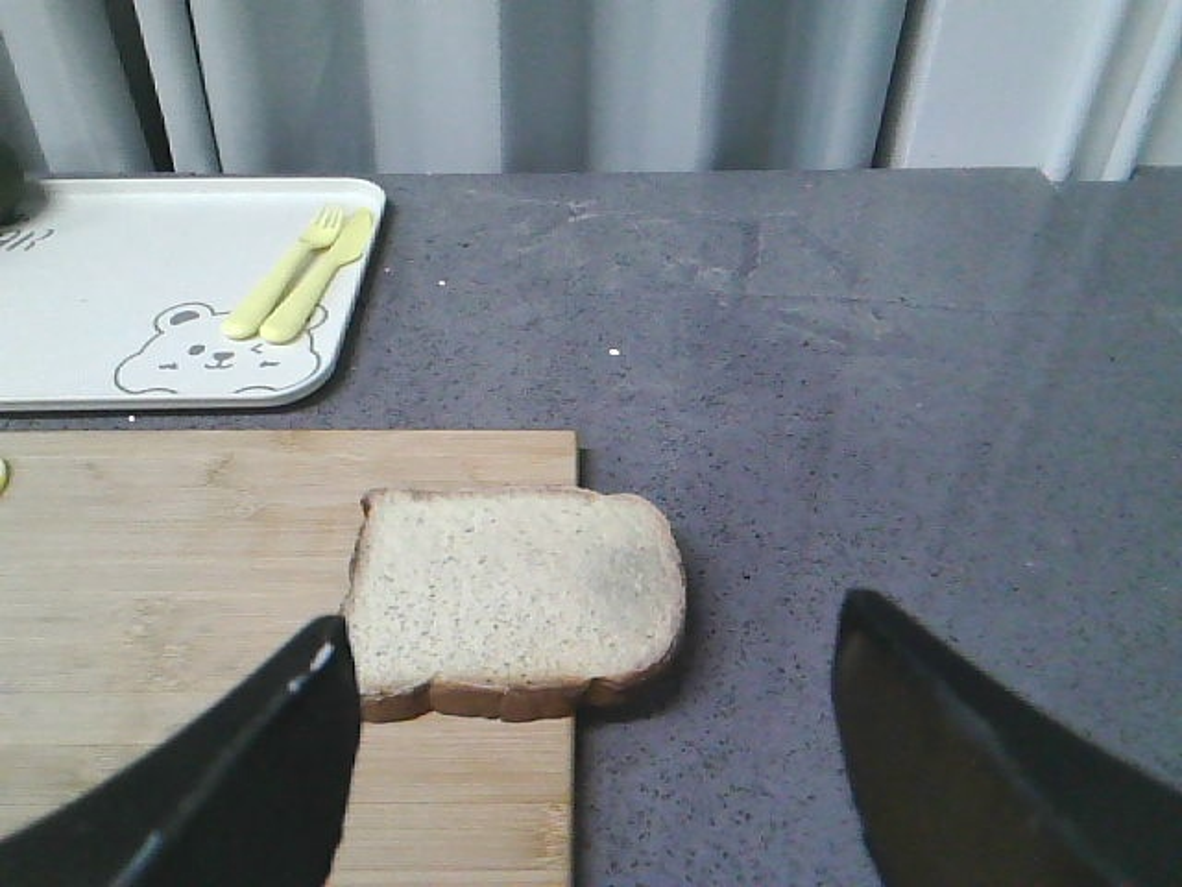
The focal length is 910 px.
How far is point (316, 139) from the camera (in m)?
0.750
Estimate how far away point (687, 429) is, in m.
0.491
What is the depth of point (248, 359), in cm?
53.0
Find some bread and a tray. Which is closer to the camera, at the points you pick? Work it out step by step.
Bread: pixel (503, 601), depth ≈ 36.3 cm
Tray: pixel (124, 272), depth ≈ 60.6 cm
Depths: 36.3 < 60.6
Closer: bread
